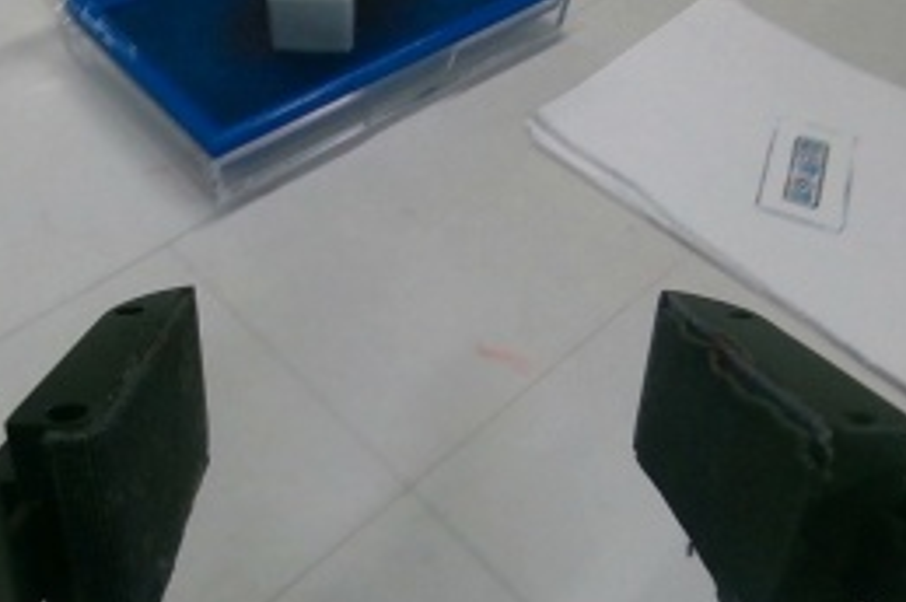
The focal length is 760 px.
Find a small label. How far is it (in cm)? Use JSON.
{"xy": [809, 162], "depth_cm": 22.0}
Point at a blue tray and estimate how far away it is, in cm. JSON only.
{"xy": [232, 89], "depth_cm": 20.7}
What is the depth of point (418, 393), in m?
0.176
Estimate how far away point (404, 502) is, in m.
0.162
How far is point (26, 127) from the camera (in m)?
0.219
